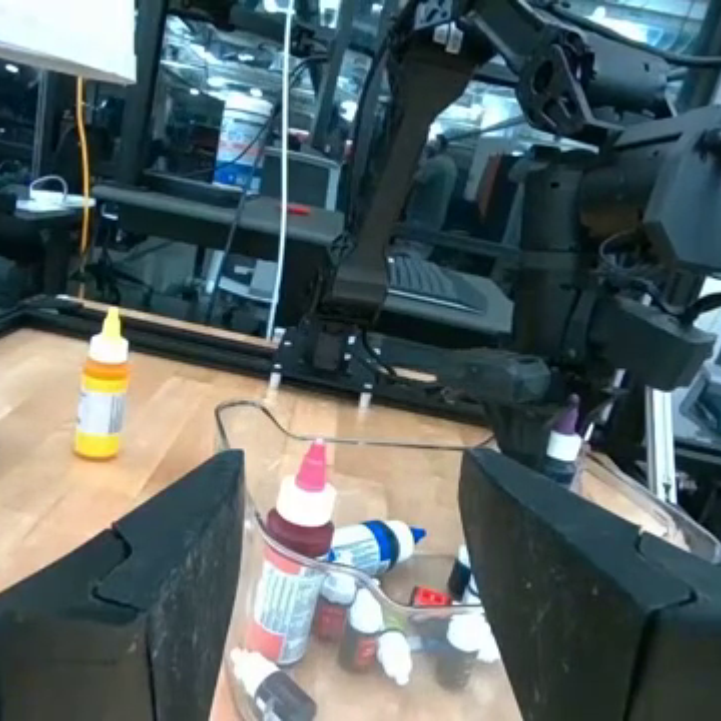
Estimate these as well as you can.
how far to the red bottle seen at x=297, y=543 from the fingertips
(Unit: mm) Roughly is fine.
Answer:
207
